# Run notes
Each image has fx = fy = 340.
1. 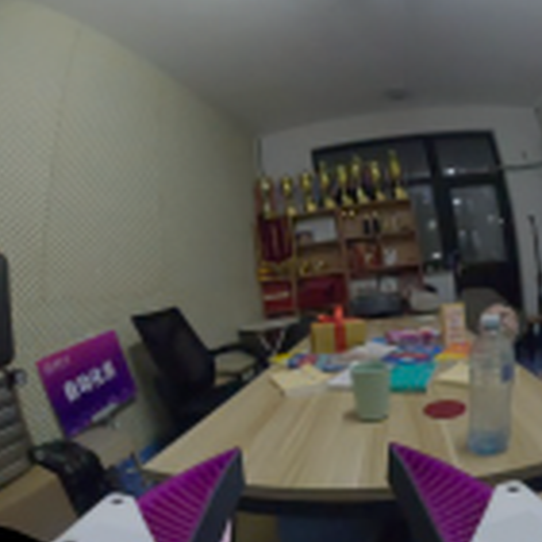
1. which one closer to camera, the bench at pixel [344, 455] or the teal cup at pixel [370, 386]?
the bench
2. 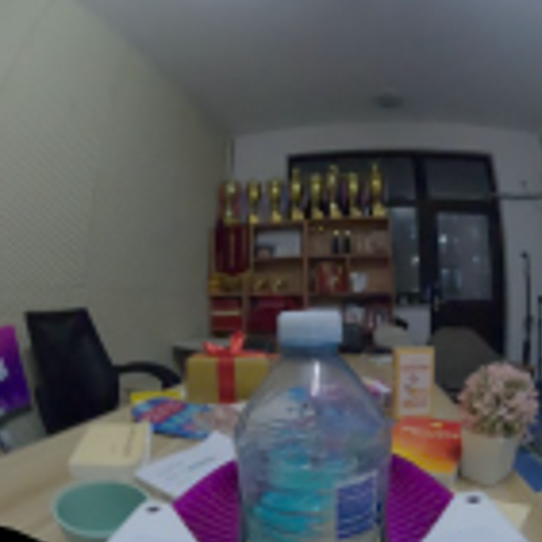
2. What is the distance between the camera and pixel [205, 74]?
267 centimeters
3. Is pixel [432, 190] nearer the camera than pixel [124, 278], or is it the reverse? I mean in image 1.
pixel [124, 278]
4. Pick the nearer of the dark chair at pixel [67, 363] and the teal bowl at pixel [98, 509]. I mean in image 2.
the teal bowl
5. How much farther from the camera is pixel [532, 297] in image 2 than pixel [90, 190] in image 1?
100 centimeters
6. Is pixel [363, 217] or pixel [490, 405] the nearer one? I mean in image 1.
pixel [490, 405]
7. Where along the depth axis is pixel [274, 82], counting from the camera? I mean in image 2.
285 centimeters
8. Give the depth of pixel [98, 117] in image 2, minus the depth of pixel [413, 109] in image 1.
-173 centimeters
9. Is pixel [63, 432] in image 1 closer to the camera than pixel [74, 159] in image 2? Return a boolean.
true
